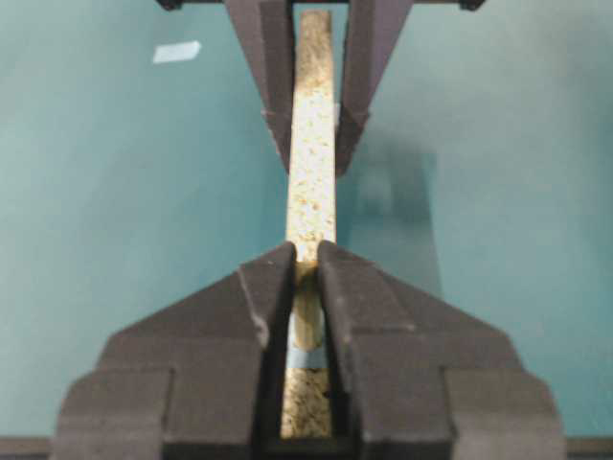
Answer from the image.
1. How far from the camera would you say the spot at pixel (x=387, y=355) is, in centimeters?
About 8.7 centimeters.
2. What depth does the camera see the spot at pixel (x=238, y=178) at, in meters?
About 0.297 meters.
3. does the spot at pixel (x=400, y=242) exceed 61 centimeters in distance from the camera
No.
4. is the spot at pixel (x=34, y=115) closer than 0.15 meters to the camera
No.
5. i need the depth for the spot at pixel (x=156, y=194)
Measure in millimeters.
About 295 millimeters.
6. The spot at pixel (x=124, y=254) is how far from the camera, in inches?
About 10.7 inches.
